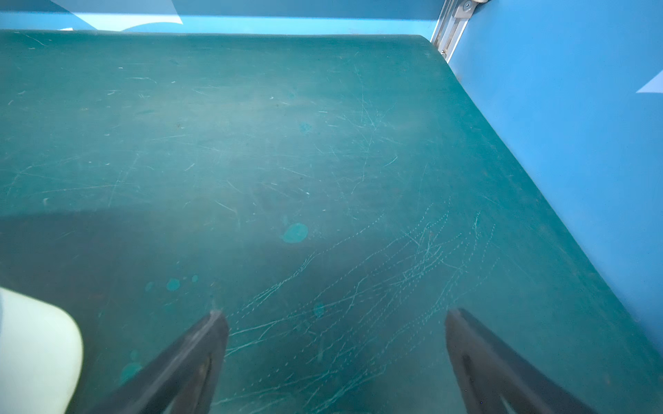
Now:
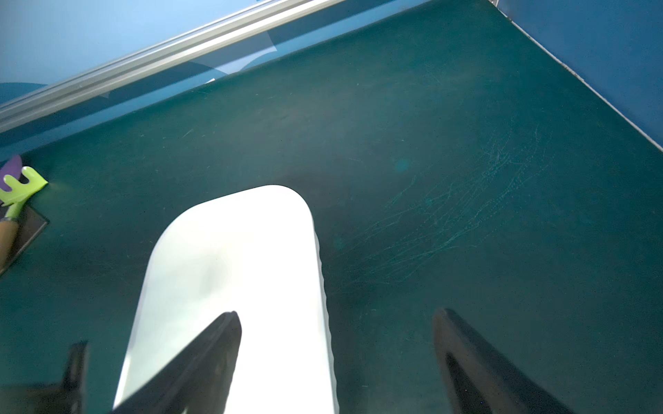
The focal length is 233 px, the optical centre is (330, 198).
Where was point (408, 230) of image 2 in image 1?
[271, 363]
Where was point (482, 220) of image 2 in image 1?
[392, 362]
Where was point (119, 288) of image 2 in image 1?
out of view
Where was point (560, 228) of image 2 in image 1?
hidden
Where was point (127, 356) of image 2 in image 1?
out of view
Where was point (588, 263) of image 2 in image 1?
out of view
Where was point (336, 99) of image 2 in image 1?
[236, 109]
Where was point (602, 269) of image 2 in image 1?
out of view
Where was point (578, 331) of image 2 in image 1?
out of view
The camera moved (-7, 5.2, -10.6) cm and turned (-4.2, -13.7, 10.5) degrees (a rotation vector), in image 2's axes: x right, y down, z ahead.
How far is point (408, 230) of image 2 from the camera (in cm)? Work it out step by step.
In image 1: (271, 363)
Lens distortion: small, but non-square pixels can throw off triangulation
Depth ≈ 25.5 cm
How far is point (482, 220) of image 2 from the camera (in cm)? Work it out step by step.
In image 1: (392, 362)
Lens distortion: small, but non-square pixels can throw off triangulation
Depth ≈ 24.2 cm
